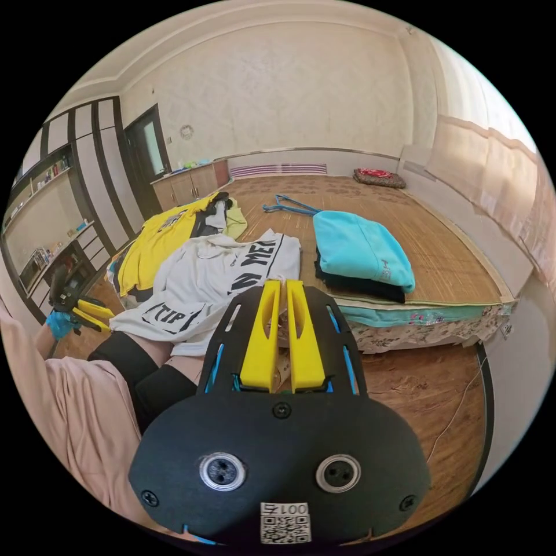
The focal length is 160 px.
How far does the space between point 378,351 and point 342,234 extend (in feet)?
1.65

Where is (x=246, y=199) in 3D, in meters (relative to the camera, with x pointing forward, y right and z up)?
(1.224, -0.271, 0.680)

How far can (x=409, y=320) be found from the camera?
42.1 centimetres

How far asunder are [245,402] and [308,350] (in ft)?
0.12

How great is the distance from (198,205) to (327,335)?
989mm

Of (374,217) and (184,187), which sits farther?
(184,187)

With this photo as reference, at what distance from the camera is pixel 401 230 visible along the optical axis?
0.72 metres

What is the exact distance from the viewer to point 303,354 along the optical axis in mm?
68

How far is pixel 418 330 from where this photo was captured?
481 millimetres

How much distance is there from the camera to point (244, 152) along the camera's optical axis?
182.5 centimetres

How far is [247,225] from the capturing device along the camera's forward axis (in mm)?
816

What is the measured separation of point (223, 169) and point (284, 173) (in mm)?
864

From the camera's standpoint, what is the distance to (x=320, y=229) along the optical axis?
0.49 meters

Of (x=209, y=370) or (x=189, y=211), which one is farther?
(x=189, y=211)

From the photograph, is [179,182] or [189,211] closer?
[189,211]

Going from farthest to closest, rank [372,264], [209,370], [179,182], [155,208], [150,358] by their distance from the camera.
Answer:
1. [155,208]
2. [179,182]
3. [372,264]
4. [150,358]
5. [209,370]

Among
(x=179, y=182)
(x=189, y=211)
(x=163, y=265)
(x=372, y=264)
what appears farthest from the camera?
(x=179, y=182)

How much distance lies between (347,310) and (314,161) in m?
2.20

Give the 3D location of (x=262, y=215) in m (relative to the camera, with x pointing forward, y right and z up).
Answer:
(0.916, -0.099, 0.398)

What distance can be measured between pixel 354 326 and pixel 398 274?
0.684 ft

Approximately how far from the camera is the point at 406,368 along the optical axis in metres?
0.71

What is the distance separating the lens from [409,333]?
46.6 centimetres

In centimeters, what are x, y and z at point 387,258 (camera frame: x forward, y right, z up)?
(39.3, 30.3, 6.6)
